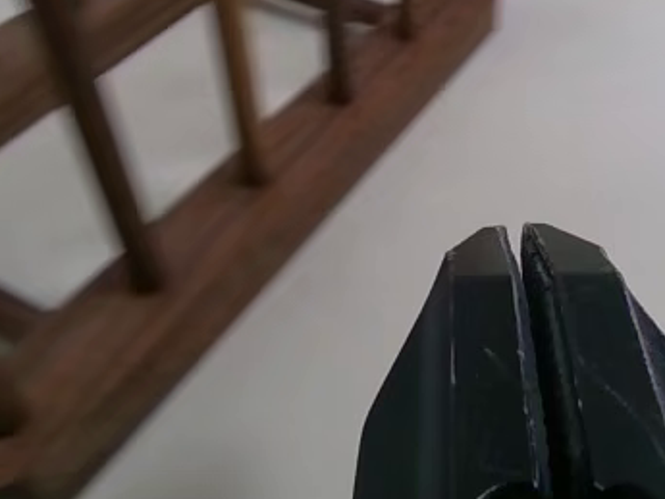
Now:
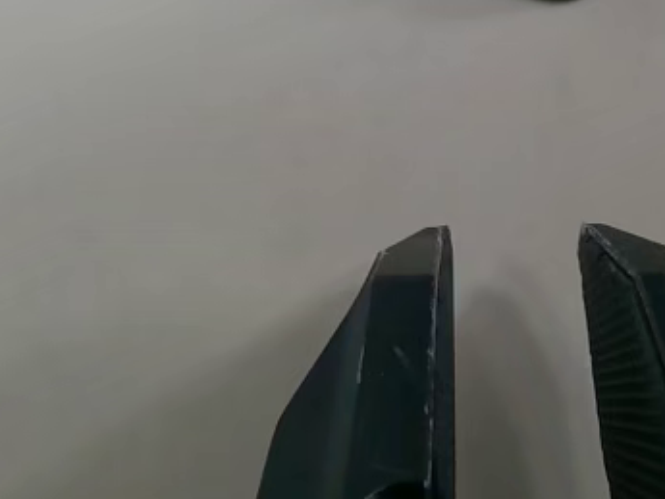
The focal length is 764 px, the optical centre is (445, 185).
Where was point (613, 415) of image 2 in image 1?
on the gripper
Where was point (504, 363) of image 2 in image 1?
out of view
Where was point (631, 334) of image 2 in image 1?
on the gripper
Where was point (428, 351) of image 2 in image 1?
on the gripper
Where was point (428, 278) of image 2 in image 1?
on the gripper
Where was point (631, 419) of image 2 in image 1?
on the gripper
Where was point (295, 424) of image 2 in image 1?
on the gripper
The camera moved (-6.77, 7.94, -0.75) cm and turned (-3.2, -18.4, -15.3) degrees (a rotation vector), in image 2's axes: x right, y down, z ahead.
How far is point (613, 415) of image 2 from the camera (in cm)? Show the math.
Same point in image 1: it moves with the camera, so can't triangulate
Depth by eye ~ 8.0 cm
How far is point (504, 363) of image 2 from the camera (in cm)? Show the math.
Same point in image 1: out of view, so can't triangulate
Depth by eye ~ 10.5 cm
